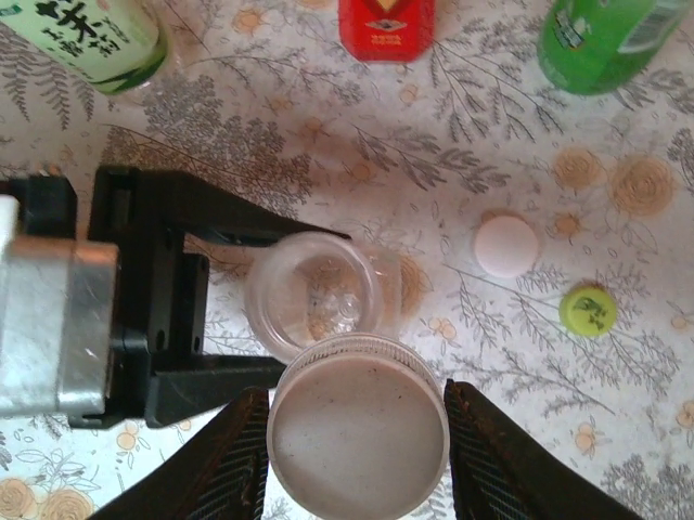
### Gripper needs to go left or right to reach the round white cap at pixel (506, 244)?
right

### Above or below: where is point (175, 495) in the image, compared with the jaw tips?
below

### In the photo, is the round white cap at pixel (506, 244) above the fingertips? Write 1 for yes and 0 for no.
1

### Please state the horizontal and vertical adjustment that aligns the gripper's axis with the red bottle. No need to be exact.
right by 2 centimetres, up by 8 centimetres

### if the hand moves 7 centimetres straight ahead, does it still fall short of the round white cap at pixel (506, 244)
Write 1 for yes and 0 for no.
1

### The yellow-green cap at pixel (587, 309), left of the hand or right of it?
right

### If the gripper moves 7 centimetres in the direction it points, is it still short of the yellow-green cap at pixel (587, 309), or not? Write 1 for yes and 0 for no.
1

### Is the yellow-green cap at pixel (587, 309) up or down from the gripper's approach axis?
down

